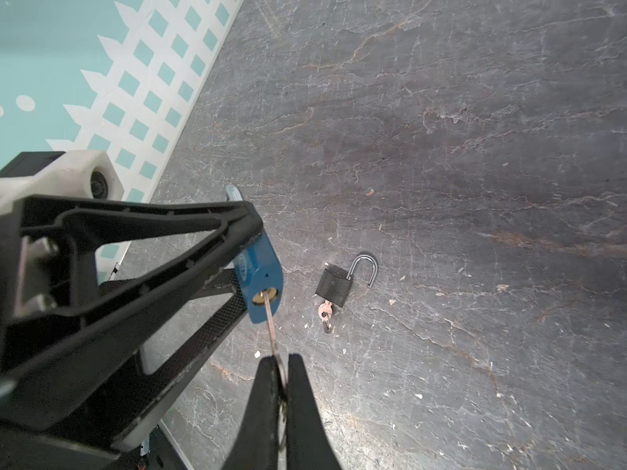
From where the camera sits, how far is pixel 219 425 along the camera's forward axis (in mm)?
314

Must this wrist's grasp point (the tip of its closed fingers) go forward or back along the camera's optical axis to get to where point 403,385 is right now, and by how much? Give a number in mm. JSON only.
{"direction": "forward", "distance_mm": 160}

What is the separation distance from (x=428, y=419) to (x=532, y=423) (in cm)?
6.9

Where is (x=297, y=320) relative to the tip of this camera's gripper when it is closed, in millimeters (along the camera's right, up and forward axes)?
(-8, -44, 211)

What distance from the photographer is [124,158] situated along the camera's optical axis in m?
0.478

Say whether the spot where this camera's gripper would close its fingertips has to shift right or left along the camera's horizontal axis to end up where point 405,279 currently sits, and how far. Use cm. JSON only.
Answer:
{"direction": "right", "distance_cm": 10.0}

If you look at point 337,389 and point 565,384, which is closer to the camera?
point 565,384

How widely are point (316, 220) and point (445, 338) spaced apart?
6.66 inches

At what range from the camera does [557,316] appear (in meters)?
0.229

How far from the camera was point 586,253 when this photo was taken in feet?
0.756

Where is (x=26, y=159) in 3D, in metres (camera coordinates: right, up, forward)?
(-0.155, 0.038, 0.122)

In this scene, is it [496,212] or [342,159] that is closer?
[496,212]

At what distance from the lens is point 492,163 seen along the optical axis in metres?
0.268

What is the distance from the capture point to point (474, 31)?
0.987 feet

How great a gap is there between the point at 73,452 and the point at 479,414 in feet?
0.879

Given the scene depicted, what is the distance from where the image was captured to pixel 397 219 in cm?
28.9

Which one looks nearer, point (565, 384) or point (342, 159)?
point (565, 384)

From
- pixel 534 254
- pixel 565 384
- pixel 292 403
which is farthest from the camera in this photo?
pixel 534 254

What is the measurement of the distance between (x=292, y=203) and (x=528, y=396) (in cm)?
27.2

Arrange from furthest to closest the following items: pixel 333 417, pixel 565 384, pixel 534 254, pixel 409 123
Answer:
pixel 409 123
pixel 333 417
pixel 534 254
pixel 565 384

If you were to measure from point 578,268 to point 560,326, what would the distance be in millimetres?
45

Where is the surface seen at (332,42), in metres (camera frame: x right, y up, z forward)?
(0.025, 0.262, 0.377)

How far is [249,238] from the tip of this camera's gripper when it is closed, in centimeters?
4.7

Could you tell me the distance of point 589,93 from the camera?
0.826 feet

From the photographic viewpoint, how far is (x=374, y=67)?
1.116ft

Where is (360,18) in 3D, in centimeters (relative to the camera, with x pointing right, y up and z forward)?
(6.4, 28.3, 36.7)

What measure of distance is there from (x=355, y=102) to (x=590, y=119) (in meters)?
0.213
